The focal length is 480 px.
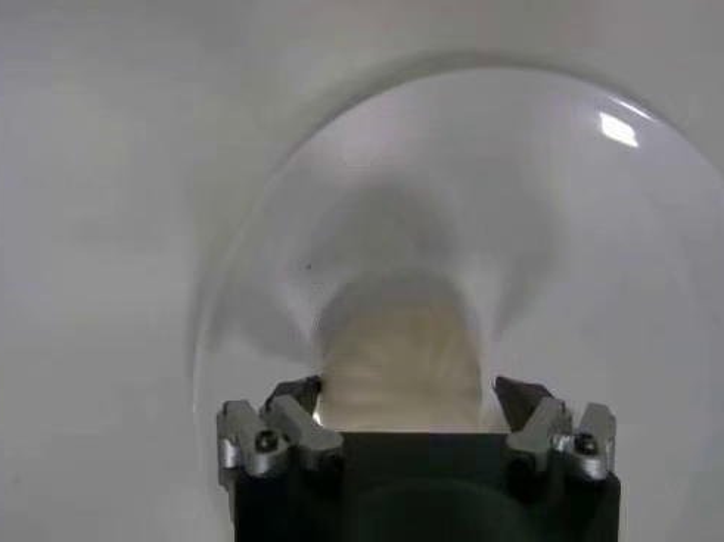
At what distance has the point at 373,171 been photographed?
246mm

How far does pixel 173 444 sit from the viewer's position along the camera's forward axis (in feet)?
0.795

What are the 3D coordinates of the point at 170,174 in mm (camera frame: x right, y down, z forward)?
(-96, -49, 248)

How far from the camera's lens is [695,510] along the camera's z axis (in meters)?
0.264

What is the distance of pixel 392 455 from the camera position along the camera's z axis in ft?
0.494

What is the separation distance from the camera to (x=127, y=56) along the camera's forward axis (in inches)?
9.80

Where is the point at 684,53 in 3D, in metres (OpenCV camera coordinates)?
(0.192, -0.129, 0.275)

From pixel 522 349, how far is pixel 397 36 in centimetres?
18.3

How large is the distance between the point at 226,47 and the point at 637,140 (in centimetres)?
22.8

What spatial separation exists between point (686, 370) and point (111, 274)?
31.4 centimetres

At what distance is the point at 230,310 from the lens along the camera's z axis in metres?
0.235

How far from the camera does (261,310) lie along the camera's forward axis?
23.9 cm

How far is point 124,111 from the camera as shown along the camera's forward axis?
248mm

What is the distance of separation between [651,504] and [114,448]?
28.8cm
